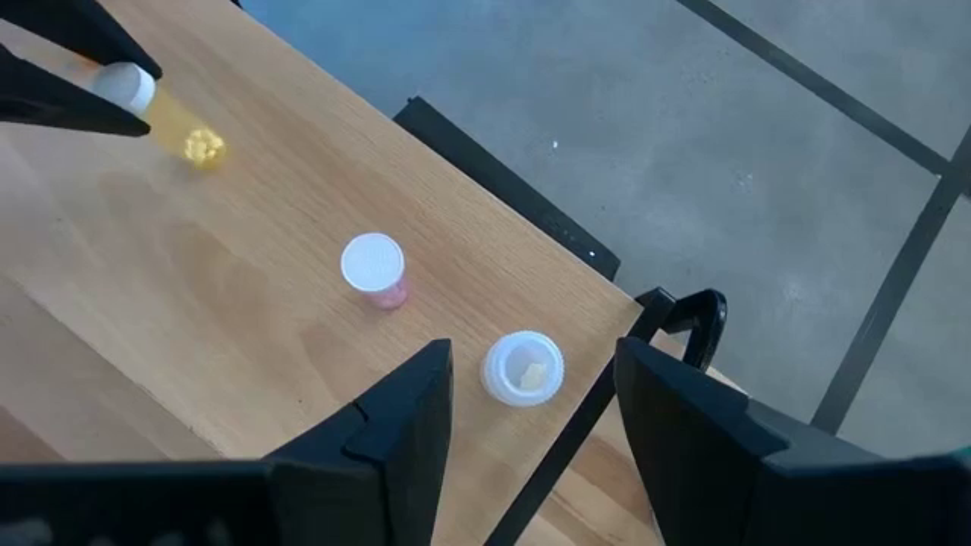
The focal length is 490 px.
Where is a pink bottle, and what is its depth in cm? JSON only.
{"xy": [373, 266], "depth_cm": 20.9}
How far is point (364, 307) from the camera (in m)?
0.266
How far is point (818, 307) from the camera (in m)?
1.344
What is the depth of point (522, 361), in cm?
20.9
